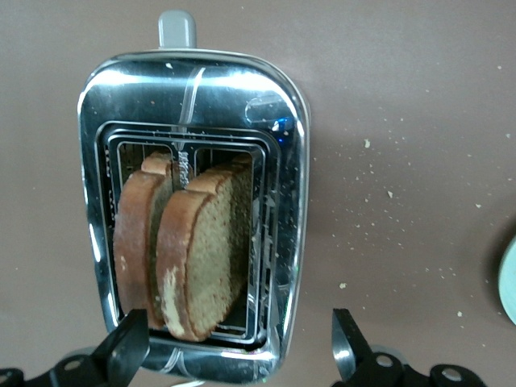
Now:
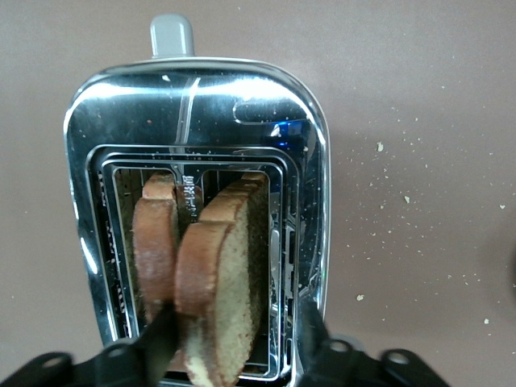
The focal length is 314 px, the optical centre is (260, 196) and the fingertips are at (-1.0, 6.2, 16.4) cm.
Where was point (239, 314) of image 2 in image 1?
[215, 276]
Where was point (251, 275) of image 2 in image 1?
[231, 246]
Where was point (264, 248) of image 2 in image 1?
[247, 225]
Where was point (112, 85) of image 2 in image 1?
[122, 69]
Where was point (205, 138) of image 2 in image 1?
[200, 119]
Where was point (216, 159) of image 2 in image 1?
[208, 138]
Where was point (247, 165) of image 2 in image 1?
[234, 146]
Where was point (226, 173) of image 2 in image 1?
[218, 153]
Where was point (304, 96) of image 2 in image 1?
[289, 90]
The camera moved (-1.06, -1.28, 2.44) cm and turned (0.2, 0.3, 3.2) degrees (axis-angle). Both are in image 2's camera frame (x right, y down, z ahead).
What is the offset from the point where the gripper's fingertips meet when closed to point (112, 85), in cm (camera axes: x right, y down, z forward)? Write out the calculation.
Match in image 1: (122, 69)
Lens distortion: small
Corrected for the turn = (122, 69) rotated by (-0.2, -0.3, -3.2) degrees = (113, 78)
Disparity in y = 78 − 85 = -7 px, too small to triangulate
Depth by eye ≈ 15.8 cm
Right of the camera = (x − centre x) × depth ÷ focal length = (112 − 260) × 15.8 ÷ 314 = -7.4 cm
Down from the camera = (y − centre y) × depth ÷ focal length = (85 − 196) × 15.8 ÷ 314 = -5.6 cm
From the fingertips = (right, down, depth) − fingertips = (-7.4, -5.6, 15.8) − (-1.0, 6.2, 16.4) = (-6.4, -11.8, -0.6) cm
If I closed now, would that point be between the fingertips? no
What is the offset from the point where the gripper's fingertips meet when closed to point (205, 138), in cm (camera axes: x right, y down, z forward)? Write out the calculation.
Match in image 1: (200, 119)
Lens distortion: small
Corrected for the turn = (200, 119) rotated by (-0.2, -0.3, -3.2) degrees = (194, 124)
Disparity in y = 124 − 138 = -14 px
Pixels from centre = 124 − 196 = -72 px
Depth = (focal length × move down − pixels from centre × move ahead) ÷ disparity = (314 × (-1.28) − (-72) × 2.44) ÷ (-14) = (-401.92 − (-175.68)) ÷ (-14) = -226.24 ÷ (-14) = 16.2 cm
Right of the camera = (x − centre x) × depth ÷ focal length = (205 − 260) × 16.2 ÷ 314 = -2.8 cm
Down from the camera = (y − centre y) × depth ÷ focal length = (138 − 196) × 16.2 ÷ 314 = -3.0 cm
From the fingertips = (right, down, depth) − fingertips = (-2.8, -3.0, 16.2) − (-1.0, 6.2, 16.4) = (-1.8, -9.2, -0.2) cm
If I closed now, would that point be between the fingertips? no
